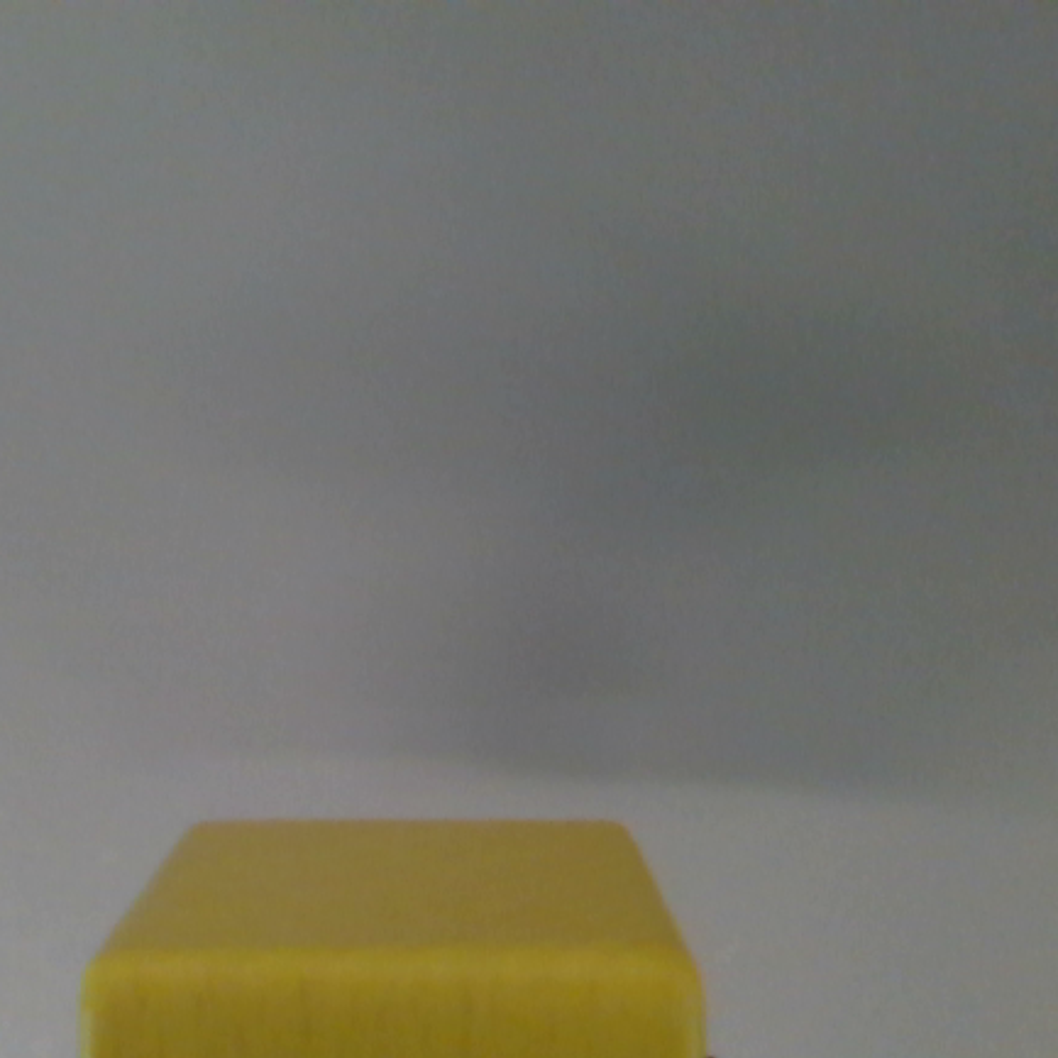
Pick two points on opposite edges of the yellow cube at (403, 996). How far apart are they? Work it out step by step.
True size ~ 4.0 cm
Edge pixels: (84, 996), (700, 996)
Apparent size = 700 - 84 = 616 px
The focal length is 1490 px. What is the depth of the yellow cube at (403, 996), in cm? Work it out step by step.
Distance = focal length * true size / apparent size = 1490 * 4.0 / 616 = 9.7 cm
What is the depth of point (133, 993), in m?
0.097
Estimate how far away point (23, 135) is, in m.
0.203
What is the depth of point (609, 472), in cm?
20.4
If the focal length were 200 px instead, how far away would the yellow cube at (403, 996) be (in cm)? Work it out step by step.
Distance = focal length * true size / apparent size = 200 * 4.0 / 616 = 1.3 cm
